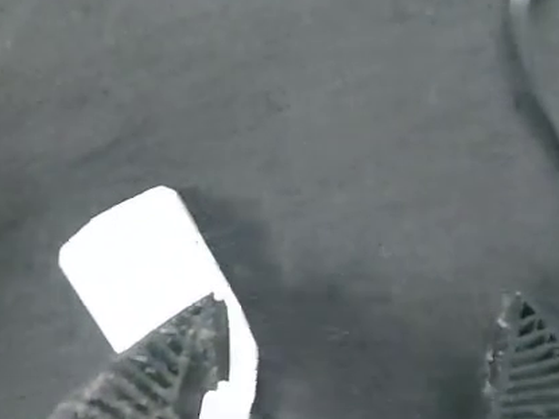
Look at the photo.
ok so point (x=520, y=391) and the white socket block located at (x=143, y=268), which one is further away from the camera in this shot white socket block located at (x=143, y=268)
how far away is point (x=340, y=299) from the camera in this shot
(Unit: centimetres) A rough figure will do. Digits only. 15
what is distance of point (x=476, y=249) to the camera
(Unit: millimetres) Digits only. 155
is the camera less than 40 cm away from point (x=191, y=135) yep
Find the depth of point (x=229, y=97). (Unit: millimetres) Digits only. 151
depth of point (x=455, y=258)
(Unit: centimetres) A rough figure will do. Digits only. 15
